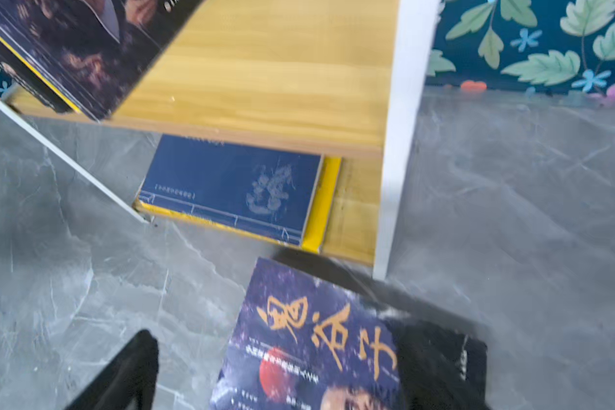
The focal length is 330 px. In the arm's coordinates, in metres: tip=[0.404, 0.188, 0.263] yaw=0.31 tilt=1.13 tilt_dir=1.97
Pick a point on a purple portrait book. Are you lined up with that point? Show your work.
Purple portrait book: at (310, 375)
Spot straight below the gripper: (323, 396)
Gap right in the image ≈ -0.009 m
Gap up in the image ≈ 0.013 m
Image right, in the arm's axes = (cos(yaw), sin(yaw)) = (cos(0.31), sin(0.31)) = (0.952, 0.305)
Image up, in the arm's axes = (-sin(yaw), cos(yaw)) = (-0.305, 0.952)
Move = gap right * image right + gap up * image up = -0.009 * (0.952, 0.305) + 0.013 * (-0.305, 0.952) = (-0.013, 0.010) m
Goal = tip + move = (0.404, 0.188) + (-0.013, 0.010) = (0.391, 0.198) m
Length of the move = sqrt((-0.013)^2 + 0.010^2) = 0.016 m
Lined up (within 0.02 m)? 0.016 < 0.02, so yes
